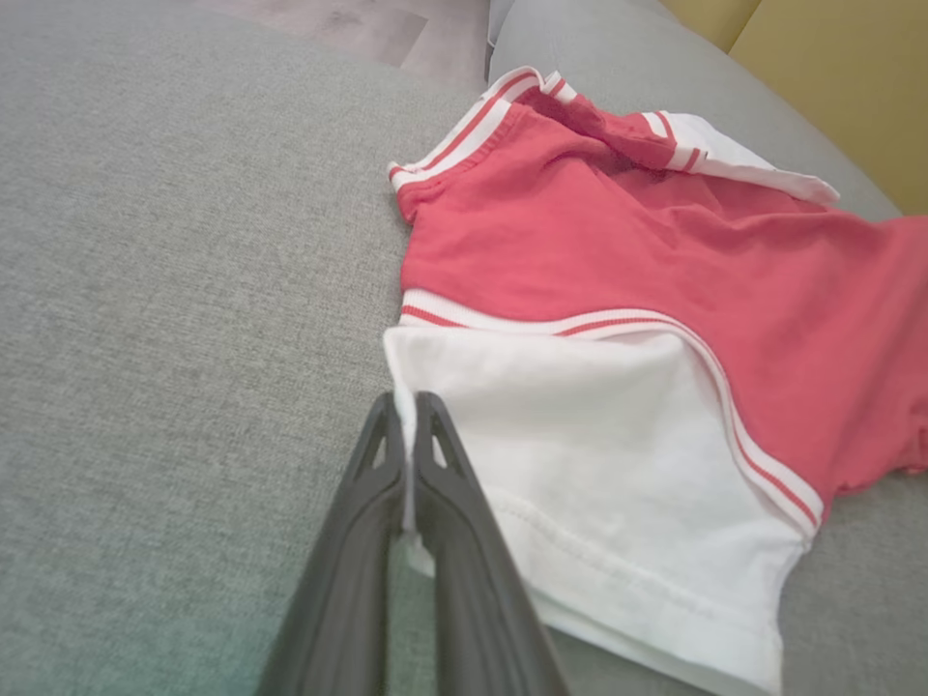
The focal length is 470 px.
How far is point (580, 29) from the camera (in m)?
0.776
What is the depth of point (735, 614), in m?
0.120
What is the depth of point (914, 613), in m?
0.142
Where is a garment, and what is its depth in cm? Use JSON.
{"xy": [697, 351], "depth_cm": 14.1}
